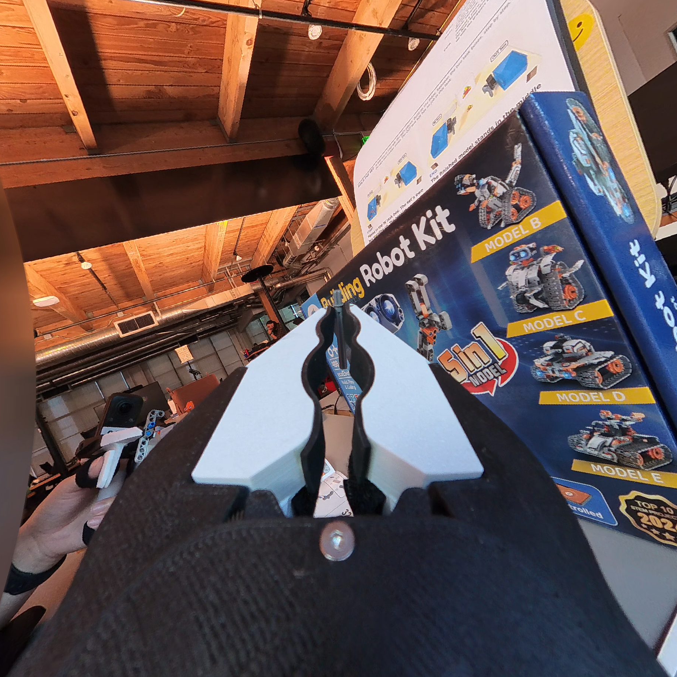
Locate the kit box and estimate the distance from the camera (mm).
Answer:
(526, 323), 157 mm

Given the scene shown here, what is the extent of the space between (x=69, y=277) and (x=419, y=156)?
6206mm

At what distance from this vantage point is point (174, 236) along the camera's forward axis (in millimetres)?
4999

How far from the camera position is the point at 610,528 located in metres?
0.17

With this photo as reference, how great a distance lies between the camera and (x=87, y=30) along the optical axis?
6.608 ft

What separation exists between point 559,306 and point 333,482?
317mm

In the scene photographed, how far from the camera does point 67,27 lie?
1952 mm

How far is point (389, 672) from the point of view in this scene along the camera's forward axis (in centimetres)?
3.9

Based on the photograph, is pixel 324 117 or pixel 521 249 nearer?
pixel 521 249

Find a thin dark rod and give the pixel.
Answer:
[340,333]

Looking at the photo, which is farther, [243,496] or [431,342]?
[431,342]

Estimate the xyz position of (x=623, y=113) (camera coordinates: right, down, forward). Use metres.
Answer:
(0.188, -0.148, 0.190)

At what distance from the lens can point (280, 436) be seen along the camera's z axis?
0.240ft

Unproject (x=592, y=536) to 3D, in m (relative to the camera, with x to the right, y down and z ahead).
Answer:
(0.148, 0.114, 0.174)

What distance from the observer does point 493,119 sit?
26.2 centimetres

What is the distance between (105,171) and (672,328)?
11.981ft

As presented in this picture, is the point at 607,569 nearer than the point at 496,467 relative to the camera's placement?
No

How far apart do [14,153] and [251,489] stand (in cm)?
376.6

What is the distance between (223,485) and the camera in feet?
0.21
